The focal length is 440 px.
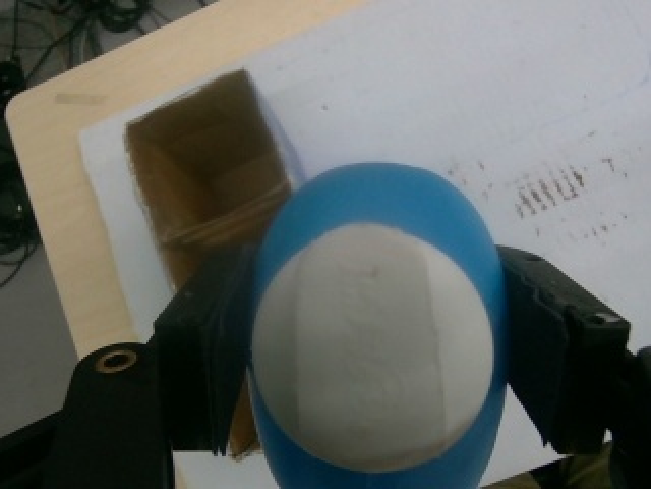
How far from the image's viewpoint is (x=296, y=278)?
74 mm

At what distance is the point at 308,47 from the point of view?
48.0 centimetres

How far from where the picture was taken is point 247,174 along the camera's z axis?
0.464m

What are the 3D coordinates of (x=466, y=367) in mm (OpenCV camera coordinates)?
(22, 20, 70)

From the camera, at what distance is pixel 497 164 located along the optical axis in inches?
17.55

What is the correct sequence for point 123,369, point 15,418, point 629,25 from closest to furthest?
point 123,369 → point 629,25 → point 15,418

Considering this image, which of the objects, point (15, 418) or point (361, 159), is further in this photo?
point (15, 418)

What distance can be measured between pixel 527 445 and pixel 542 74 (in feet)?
1.207

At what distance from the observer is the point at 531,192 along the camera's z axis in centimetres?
43.9

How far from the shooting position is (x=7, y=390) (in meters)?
1.115

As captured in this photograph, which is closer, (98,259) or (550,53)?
(550,53)

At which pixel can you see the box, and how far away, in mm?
(204, 200), 425 mm

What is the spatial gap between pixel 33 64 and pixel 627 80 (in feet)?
4.408

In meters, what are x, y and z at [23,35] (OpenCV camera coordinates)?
(-0.820, -0.567, 1.182)

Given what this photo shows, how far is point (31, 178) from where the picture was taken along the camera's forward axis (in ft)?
1.682

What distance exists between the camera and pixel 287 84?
0.478 metres

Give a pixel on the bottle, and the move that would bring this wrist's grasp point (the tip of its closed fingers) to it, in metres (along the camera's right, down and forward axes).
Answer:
(373,337), offset (-0.003, 0.008, -0.043)

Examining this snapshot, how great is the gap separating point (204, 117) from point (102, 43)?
103.3cm

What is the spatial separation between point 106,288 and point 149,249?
70mm
